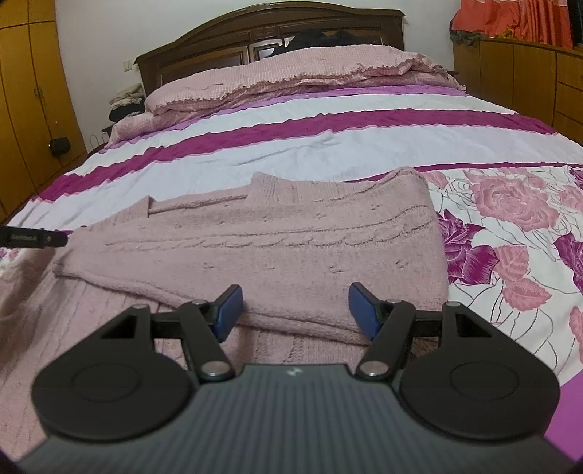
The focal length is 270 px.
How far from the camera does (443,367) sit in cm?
5.0

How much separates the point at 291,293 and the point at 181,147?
1.743 feet

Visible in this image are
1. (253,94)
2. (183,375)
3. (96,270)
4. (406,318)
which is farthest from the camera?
(253,94)

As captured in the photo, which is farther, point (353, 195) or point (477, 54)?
point (477, 54)

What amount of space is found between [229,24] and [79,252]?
78.84 inches

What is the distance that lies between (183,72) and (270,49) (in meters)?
0.69

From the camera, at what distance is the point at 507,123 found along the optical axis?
478 millimetres

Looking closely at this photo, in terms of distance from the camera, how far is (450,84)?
37.50 inches

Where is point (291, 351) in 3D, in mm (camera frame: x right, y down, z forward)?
(-2, 70, 138)

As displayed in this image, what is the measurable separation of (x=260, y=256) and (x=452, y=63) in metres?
2.42

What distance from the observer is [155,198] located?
34.9 cm

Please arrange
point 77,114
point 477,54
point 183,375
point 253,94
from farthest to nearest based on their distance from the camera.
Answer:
point 77,114 > point 477,54 > point 253,94 > point 183,375

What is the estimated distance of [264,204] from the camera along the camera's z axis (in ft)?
0.90

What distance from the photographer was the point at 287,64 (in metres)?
1.20

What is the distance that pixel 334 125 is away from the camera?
509 mm

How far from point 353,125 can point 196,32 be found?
6.116 ft

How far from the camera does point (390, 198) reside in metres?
0.22

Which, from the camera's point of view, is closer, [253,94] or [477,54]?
[253,94]

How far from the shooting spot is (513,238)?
0.18 meters

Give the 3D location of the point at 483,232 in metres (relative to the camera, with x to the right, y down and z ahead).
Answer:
(0.161, 0.007, 0.192)

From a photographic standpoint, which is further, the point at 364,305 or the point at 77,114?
the point at 77,114

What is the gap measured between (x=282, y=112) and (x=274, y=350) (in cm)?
68.8

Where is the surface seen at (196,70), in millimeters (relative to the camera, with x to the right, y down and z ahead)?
(-750, -1165, 1717)
